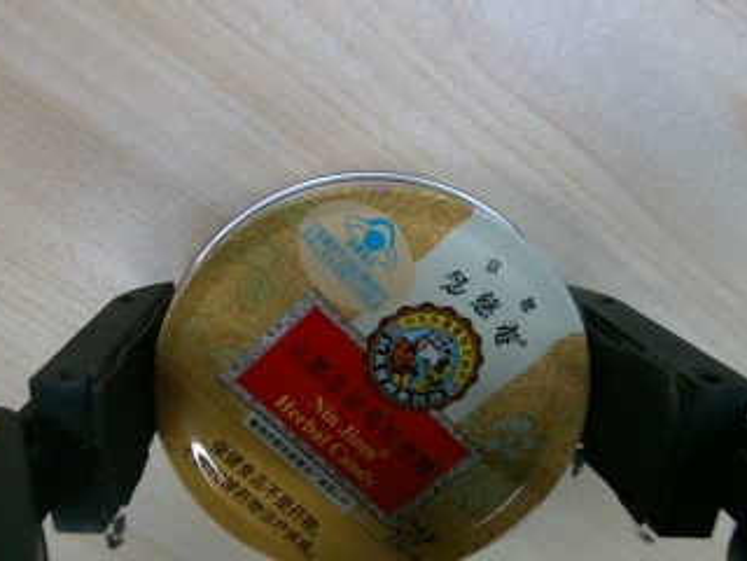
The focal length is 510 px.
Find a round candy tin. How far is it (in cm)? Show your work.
Location: (372, 365)
Edges: (157, 365), (587, 365)
Apparent size = 587 - 157 = 430 px
True size ≈ 5.9 cm
Distance = focal length × true size / apparent size = 510 × 5.9 / 430 = 7.0 cm
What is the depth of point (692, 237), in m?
0.10
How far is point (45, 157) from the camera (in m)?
0.10
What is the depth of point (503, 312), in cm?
6.6
